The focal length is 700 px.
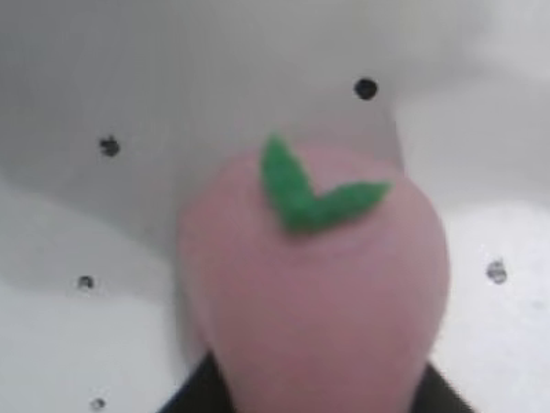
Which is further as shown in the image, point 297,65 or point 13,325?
point 13,325

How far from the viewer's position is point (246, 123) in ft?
0.419

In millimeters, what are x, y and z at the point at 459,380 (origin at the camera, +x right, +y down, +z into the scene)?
(38, 36, 145)

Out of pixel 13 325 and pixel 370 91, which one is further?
pixel 13 325

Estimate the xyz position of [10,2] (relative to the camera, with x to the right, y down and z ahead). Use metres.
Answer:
(-0.045, -0.035, 0.122)

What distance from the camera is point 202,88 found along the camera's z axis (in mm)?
126

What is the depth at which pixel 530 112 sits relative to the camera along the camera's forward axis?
124 mm

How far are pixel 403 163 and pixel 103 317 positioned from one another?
67 mm

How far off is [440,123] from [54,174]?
0.235 ft

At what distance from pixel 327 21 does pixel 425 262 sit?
49 millimetres

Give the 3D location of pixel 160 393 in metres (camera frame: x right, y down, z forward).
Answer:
(-0.024, 0.038, 0.150)

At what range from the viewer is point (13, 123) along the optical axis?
13.0 cm

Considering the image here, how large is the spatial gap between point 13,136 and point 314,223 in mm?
57

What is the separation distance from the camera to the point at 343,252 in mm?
128

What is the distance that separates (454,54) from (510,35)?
0.033 ft

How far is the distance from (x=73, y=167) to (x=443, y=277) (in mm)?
73

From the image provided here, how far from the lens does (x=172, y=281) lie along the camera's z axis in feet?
0.459

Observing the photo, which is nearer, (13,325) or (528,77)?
(528,77)

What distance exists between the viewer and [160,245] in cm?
13.7

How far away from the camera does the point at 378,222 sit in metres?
0.130

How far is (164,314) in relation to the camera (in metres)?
0.143
